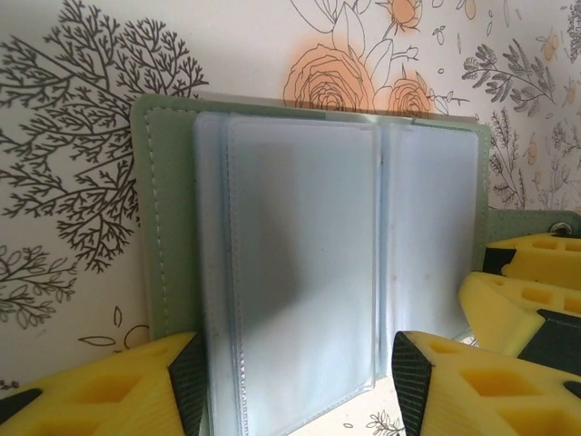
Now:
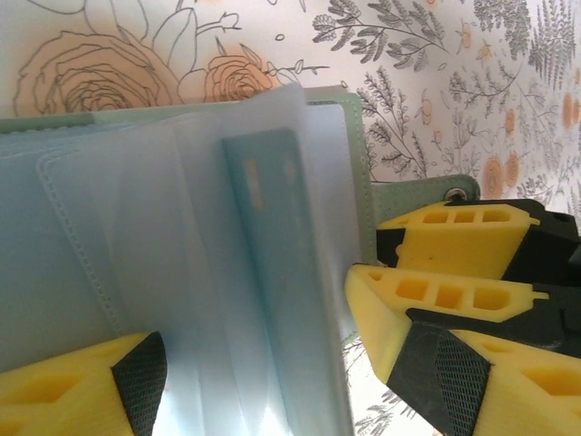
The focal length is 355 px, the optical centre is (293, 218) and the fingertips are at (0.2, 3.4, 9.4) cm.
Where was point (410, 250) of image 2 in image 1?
[517, 270]
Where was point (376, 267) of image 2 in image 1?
[496, 275]
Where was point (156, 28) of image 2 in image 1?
[369, 50]
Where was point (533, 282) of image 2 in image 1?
out of view
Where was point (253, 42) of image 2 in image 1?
[424, 71]
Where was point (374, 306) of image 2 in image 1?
[497, 305]
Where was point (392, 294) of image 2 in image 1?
[519, 297]
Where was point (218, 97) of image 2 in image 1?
[396, 110]
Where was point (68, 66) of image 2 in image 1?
[316, 69]
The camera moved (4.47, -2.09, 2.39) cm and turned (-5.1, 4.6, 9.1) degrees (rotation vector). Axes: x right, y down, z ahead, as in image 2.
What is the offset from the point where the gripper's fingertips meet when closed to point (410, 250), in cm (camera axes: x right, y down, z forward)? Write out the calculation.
In image 1: (517, 270)
Lens distortion: small
Corrected for the turn = (517, 270) rotated by (5.1, -4.6, -9.1) degrees = (481, 205)
Shift in x = 481 - 410 = 71 px
Pixels from centre = 481 - 293 = 188 px
Depth = (focal length × move right - pixels from centre × move ahead) / shift = (355 × 4.47 - 188 × 2.39) / 71 = (1586.85 - 449.32) / 71 = 1137.53 / 71 = 16.0 cm
Right of the camera = (x - centre x) × depth / focal length = (410 - 293) × 16.0 / 355 = 5.3 cm
Down from the camera = (y - centre y) × depth / focal length = (250 - 218) × 16.0 / 355 = 1.4 cm
From the fingertips = (right, down, depth) - fingertips = (5.3, 1.4, 16.0) - (0.2, 3.4, 9.4) = (5.1, -2.0, 6.6) cm
Would closing now pinch that exact spot? no
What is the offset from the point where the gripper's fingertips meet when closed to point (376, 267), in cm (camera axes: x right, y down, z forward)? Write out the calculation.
In image 1: (496, 275)
Lens distortion: small
Corrected for the turn = (496, 275) rotated by (5.1, -4.6, -9.1) degrees = (462, 212)
Shift in x = 462 - 376 = 86 px
Pixels from centre = 462 - 293 = 169 px
Depth = (focal length × move right - pixels from centre × move ahead) / shift = (355 × 4.47 - 169 × 2.39) / 86 = (1586.85 - 403.91) / 86 = 1182.94 / 86 = 13.8 cm
Right of the camera = (x - centre x) × depth / focal length = (376 - 293) × 13.8 / 355 = 3.2 cm
Down from the camera = (y - centre y) × depth / focal length = (267 - 218) × 13.8 / 355 = 1.9 cm
From the fingertips = (right, down, depth) - fingertips = (3.2, 1.9, 13.8) - (0.2, 3.4, 9.4) = (3.0, -1.5, 4.4) cm
Would closing now pinch that exact spot? no
